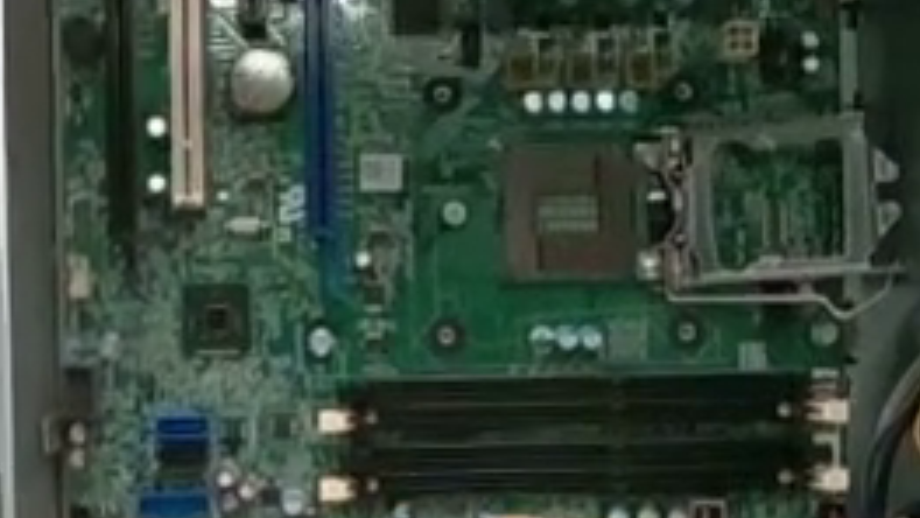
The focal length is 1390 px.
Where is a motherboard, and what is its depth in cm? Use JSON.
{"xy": [473, 215], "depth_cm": 43.3}
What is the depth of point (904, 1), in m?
0.40
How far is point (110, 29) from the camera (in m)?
0.43
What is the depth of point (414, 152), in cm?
43.3
